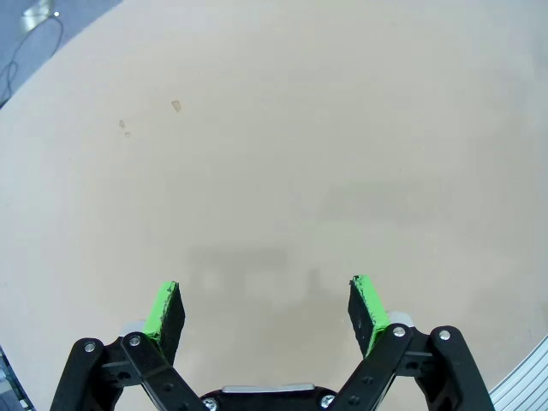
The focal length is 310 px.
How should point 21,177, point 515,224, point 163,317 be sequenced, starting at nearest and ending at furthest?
point 163,317, point 515,224, point 21,177

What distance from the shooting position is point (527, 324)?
224 mm

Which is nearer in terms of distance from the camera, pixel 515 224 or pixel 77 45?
pixel 515 224

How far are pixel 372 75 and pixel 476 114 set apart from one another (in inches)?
4.38

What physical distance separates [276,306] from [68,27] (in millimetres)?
1904

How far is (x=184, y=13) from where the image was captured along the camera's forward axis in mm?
281

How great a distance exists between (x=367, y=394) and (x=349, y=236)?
0.602 ft

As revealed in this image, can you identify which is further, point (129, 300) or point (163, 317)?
point (129, 300)

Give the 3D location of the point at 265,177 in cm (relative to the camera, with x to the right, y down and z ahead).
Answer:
(-0.7, -2.7, 25.7)

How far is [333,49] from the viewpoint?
0.863 ft

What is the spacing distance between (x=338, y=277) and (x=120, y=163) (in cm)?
22.4

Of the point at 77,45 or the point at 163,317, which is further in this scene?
the point at 77,45

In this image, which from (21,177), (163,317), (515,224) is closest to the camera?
(163,317)

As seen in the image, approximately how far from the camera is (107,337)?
0.838 feet

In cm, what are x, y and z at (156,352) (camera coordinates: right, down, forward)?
(-3.8, 4.5, 8.7)

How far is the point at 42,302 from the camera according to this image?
0.867ft

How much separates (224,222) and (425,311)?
0.620 feet

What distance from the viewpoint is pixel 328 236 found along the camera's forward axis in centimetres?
24.9

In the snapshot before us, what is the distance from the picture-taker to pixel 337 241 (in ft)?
0.813

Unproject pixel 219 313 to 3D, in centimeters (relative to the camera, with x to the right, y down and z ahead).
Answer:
(-4.6, 8.8, 25.0)

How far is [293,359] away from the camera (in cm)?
24.2

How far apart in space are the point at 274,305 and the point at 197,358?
86 mm

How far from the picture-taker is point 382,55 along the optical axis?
259 millimetres
